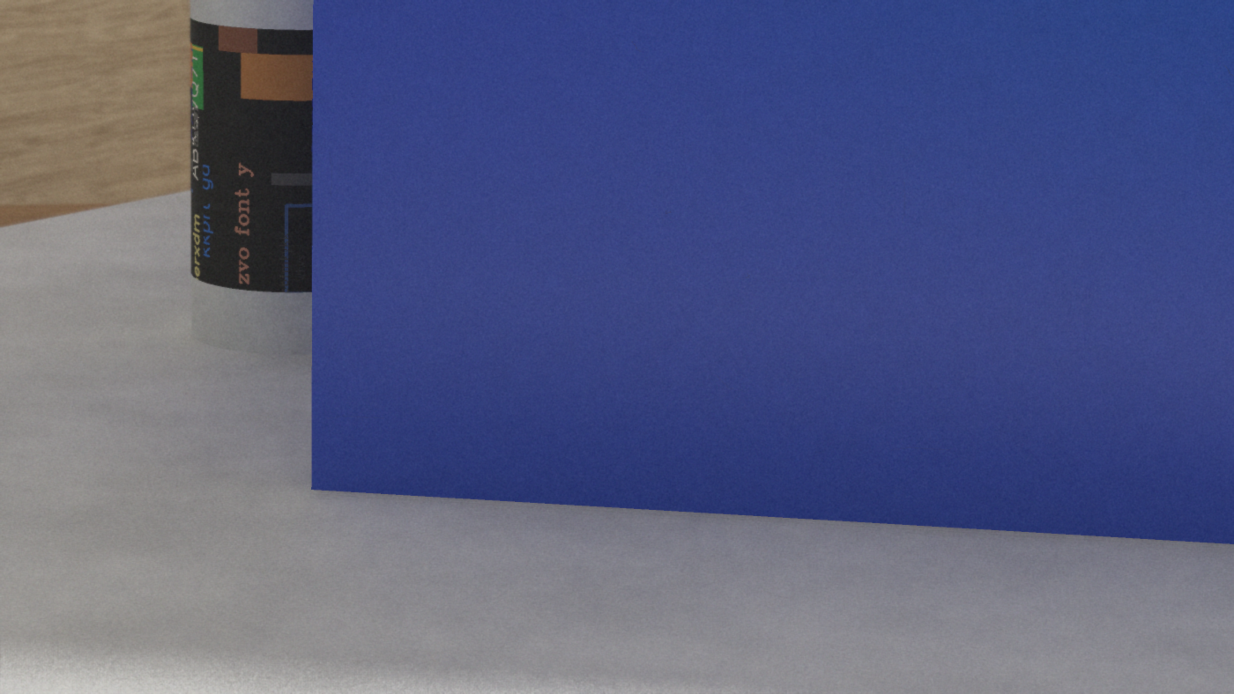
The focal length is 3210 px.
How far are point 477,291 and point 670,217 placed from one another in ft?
0.134

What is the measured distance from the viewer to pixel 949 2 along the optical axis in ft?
1.978

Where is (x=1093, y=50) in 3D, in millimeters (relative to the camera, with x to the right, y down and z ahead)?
(89, -56, 601)

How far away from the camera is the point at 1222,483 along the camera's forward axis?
2.019 ft

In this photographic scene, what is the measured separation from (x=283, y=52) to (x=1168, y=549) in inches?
9.80

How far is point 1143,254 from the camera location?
60.8 centimetres

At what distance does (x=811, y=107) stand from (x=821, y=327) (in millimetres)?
43

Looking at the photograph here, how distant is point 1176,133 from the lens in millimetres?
602

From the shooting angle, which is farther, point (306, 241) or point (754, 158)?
point (306, 241)

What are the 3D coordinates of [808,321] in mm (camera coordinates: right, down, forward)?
(37, -5, 620)

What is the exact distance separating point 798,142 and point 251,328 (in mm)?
194

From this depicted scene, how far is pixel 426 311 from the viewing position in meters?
0.629

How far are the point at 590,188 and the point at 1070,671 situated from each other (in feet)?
0.468

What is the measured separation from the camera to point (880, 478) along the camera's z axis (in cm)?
62.4

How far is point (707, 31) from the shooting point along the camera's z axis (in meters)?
0.610

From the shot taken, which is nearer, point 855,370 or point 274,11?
point 855,370

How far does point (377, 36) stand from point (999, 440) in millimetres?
143

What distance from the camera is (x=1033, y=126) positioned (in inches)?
23.85

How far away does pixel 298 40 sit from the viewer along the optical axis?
2.443 ft

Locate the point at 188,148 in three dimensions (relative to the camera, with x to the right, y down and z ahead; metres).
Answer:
(-0.406, -0.188, 3.039)

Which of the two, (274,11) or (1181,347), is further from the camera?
(274,11)
